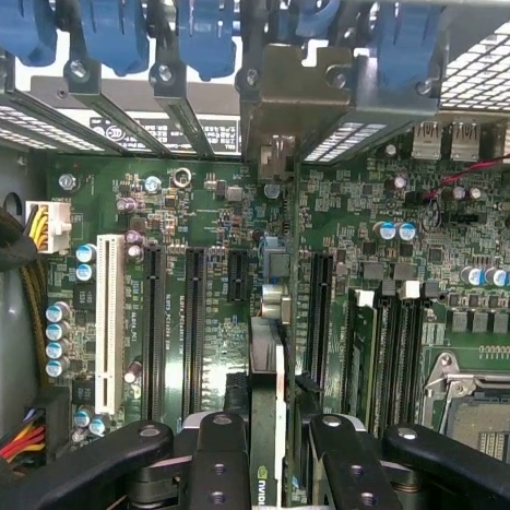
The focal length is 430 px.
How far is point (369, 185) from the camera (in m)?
0.21
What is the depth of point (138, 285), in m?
0.21
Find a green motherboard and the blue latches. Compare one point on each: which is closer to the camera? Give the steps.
Green motherboard: at (197, 204), depth ~ 21.1 cm
Blue latches: at (109, 31), depth ~ 8.6 cm
Compare the depths: 8.6 < 21.1
Closer to the camera: blue latches
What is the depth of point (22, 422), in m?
0.19
